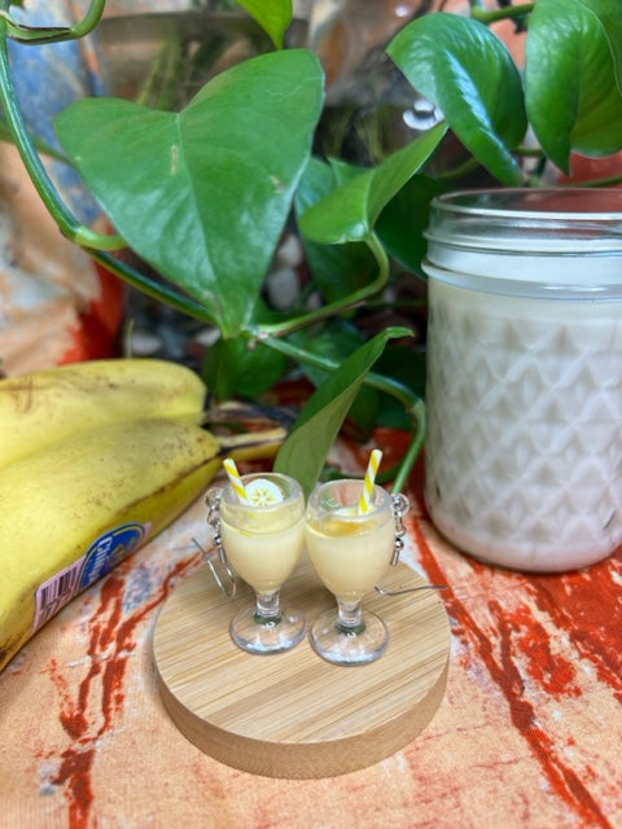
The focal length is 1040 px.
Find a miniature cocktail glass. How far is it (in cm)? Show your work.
Pixel: (351, 565)
Endpoints: (349, 663), (354, 479)
Size in the image = sqrt((354 - 349)^2 + (663 - 479)^2) = 184 px
True size: about 3.7 cm
Distance from the camera = focal length * true size / size in the image = 1040 * 3.7 / 184 = 20.9 cm
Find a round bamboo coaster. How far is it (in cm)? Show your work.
Pixel: (298, 680)
Endpoints: (158, 680), (446, 680)
Size in the image = 446 - 158 = 288 px
True size: about 5.7 cm
Distance from the camera = focal length * true size / size in the image = 1040 * 5.7 / 288 = 20.6 cm
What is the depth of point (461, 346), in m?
0.233
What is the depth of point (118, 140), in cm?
17.2
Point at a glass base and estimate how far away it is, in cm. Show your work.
Pixel: (350, 640)
Endpoints: (310, 637), (388, 640)
Size in the image = sqrt((388 - 310)^2 + (640 - 637)^2) = 78 px
True size: about 1.6 cm
Distance from the camera = focal length * true size / size in the image = 1040 * 1.6 / 78 = 21.3 cm
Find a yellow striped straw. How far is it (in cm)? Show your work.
Pixel: (369, 481)
Endpoints: (362, 513), (377, 450)
Size in the image = sqrt((377 - 362)^2 + (513 - 450)^2) = 65 px
True size: about 1.3 cm
Distance from the camera = focal length * true size / size in the image = 1040 * 1.3 / 65 = 20.8 cm
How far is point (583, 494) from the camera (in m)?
0.235
